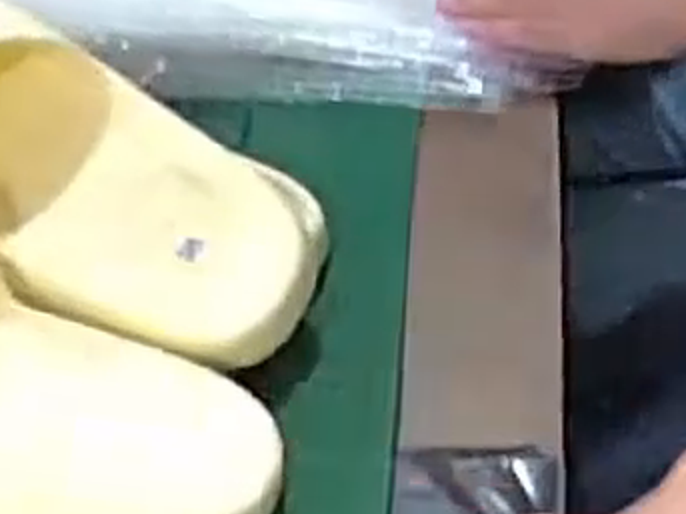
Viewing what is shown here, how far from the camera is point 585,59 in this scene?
678 mm

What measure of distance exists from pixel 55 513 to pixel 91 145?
0.163 metres

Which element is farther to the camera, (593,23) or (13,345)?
(593,23)

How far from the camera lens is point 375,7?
29.06 inches

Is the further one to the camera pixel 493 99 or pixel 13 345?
pixel 493 99

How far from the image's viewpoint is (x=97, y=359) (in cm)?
51.5

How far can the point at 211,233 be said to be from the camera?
0.559 m

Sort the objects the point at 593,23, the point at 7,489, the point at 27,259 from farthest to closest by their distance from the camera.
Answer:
1. the point at 593,23
2. the point at 27,259
3. the point at 7,489

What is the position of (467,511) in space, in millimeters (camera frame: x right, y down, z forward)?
(44, 88, 486)

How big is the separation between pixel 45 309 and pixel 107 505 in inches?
3.64

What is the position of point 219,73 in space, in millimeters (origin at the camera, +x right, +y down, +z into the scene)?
(-60, -92, 709)

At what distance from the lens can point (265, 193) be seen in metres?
0.577

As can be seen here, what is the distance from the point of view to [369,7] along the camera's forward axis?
2.417 feet

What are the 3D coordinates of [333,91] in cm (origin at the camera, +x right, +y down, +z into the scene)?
(-0.4, -8.4, 71.0)

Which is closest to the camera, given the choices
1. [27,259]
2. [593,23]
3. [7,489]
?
[7,489]

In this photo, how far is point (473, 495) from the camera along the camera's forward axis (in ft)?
1.601

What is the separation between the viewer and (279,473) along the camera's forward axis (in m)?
0.492

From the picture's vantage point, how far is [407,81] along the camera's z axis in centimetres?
70.6

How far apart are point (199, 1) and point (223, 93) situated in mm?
46

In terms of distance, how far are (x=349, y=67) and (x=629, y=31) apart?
0.141 meters

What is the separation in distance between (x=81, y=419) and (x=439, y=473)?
0.407 ft
